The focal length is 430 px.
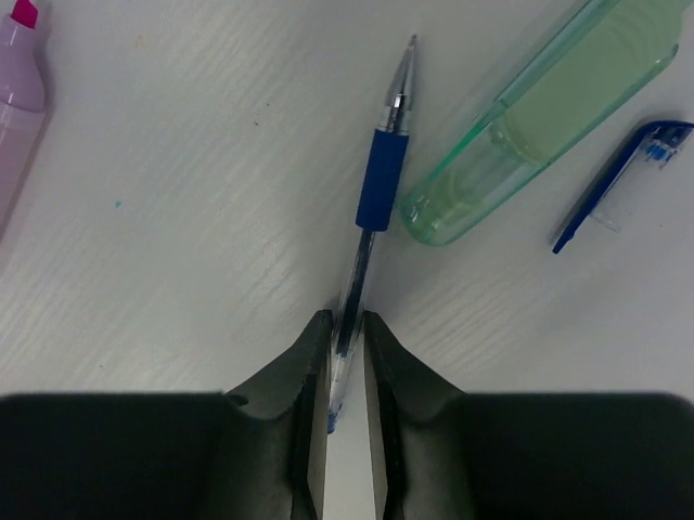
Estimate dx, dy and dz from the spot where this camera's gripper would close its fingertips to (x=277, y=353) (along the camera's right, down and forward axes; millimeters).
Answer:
(-26, 14, 8)

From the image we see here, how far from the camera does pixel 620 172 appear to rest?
4.99 inches

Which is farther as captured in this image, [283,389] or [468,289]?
[468,289]

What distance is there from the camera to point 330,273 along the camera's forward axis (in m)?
0.14

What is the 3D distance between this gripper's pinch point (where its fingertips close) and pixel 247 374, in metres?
0.04

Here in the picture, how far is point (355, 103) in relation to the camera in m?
0.12

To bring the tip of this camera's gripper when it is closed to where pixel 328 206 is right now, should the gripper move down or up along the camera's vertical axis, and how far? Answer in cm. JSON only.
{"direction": "up", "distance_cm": 3.8}

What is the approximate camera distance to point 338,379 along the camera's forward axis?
0.16 m

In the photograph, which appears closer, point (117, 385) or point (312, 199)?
point (312, 199)

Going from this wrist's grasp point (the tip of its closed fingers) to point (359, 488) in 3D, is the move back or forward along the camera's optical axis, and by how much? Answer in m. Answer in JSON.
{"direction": "forward", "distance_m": 0.034}

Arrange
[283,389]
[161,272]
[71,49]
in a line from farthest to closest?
[161,272], [71,49], [283,389]

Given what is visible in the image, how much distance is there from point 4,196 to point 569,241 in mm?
181

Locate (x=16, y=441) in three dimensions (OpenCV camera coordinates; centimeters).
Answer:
(-2.5, 1.3, 3.2)

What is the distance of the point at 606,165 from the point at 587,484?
0.13 meters

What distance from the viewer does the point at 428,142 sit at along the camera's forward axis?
0.13m

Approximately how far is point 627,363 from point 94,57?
20.4 cm

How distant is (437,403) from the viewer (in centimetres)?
7.1

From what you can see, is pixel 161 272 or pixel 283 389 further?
pixel 161 272

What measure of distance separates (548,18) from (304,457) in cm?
12.5

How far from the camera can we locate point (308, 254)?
0.14 m

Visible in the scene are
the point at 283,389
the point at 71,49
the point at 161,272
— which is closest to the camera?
the point at 283,389

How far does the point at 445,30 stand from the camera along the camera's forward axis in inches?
4.57

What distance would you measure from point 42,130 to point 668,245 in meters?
0.20

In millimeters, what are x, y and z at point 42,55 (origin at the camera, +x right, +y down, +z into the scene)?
(-87, -59, 118)

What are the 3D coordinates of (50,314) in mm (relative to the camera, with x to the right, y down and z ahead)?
(-110, 18, 153)

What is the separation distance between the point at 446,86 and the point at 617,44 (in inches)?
1.72

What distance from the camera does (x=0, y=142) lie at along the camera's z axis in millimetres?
123
